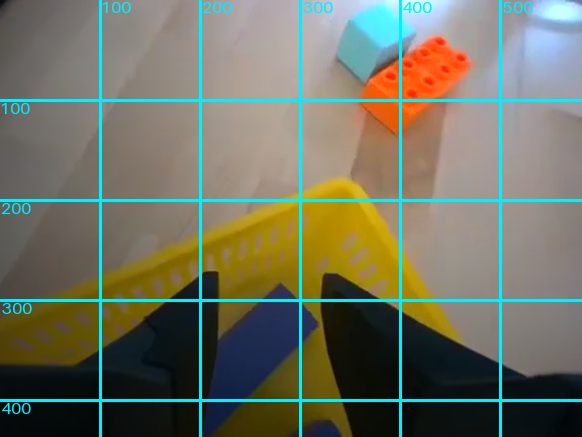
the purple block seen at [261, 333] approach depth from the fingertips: 39 mm
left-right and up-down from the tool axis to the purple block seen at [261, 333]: Left: 0 mm / down: 42 mm
